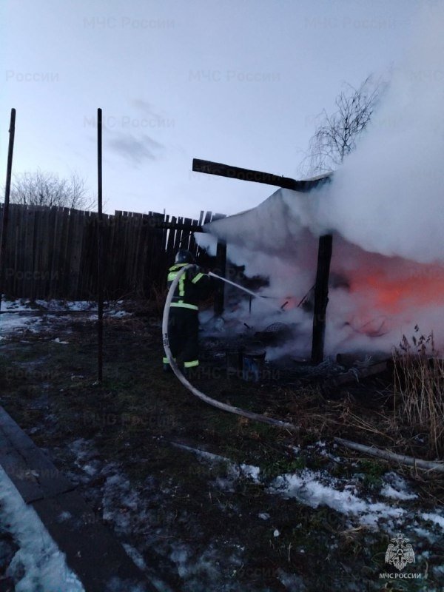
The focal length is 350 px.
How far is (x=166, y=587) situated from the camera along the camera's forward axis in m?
1.89

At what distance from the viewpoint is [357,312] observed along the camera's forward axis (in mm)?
7199

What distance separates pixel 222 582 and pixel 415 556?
45.7 inches

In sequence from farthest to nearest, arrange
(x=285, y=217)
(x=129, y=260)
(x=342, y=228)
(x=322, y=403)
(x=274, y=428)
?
(x=129, y=260) > (x=285, y=217) > (x=342, y=228) > (x=322, y=403) > (x=274, y=428)

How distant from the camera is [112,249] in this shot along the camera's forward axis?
34.8ft

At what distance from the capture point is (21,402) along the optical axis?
4195 millimetres

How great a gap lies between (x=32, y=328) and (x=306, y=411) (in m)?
6.35

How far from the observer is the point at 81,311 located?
9766 millimetres

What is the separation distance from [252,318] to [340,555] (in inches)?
262

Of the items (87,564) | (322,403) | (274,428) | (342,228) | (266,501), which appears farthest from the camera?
(342,228)

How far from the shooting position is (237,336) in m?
7.79

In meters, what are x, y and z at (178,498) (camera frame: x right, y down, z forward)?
(-0.32, 1.51, 2.61)

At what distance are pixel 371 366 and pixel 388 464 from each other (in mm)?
2328

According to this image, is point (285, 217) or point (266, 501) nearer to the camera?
point (266, 501)

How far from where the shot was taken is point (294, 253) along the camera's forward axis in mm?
7758

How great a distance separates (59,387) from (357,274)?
599cm

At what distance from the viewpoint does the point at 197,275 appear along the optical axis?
5.44m

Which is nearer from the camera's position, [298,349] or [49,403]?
[49,403]

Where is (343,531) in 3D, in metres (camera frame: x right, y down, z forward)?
(0.78, 1.52, 2.25)

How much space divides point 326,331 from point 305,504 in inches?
184

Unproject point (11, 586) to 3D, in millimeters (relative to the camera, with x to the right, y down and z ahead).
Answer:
(-1117, 1541, 1856)

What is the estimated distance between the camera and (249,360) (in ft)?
17.0
